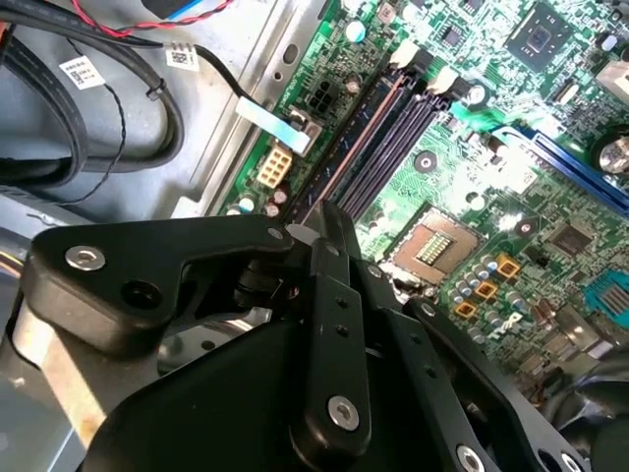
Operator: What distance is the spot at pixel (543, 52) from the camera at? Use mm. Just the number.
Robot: 177
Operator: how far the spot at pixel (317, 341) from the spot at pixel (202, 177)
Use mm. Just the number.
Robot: 167
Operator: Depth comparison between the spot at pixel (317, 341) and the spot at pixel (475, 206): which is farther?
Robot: spot at pixel (475, 206)
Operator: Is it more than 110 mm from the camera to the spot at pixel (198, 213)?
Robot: yes
